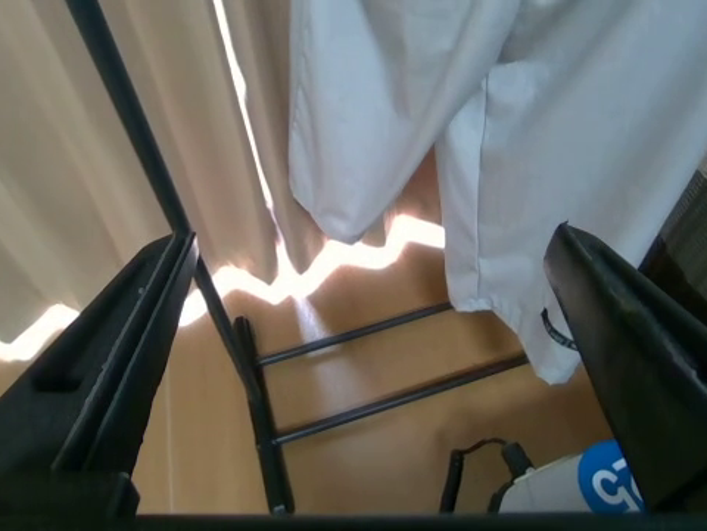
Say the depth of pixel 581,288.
0.144 m
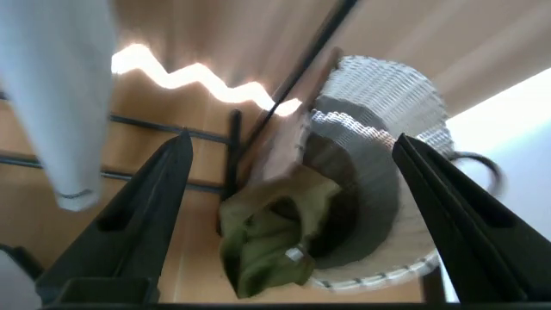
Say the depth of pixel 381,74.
0.706 m
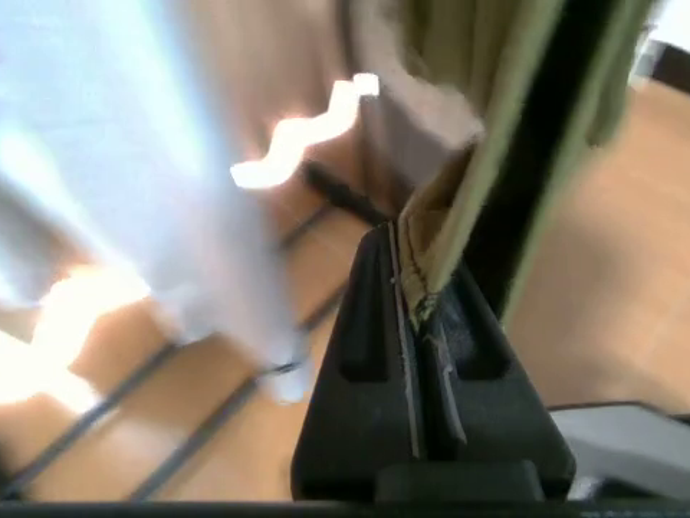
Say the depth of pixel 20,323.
0.808 m
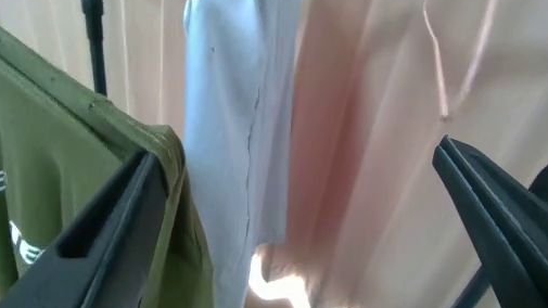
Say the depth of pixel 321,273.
1.044 m
